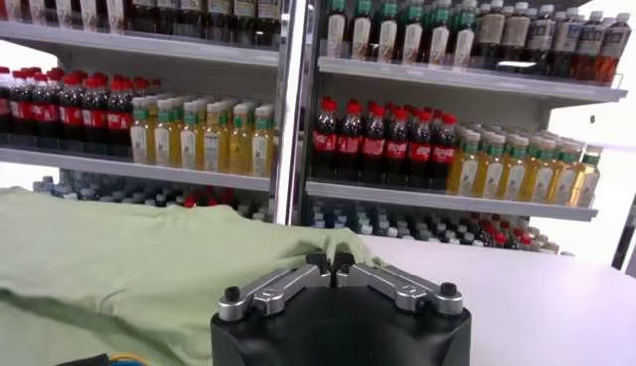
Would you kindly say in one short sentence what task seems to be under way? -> The gripper seems to be handling a piece of fabric on a table, perhaps to fold or straighten it.
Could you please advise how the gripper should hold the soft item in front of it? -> Pinch a fold gently, avoid yanking
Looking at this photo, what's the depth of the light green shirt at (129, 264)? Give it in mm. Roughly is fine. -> 326
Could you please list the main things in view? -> Gripper, green fabric, white table, shelves, drink bottles
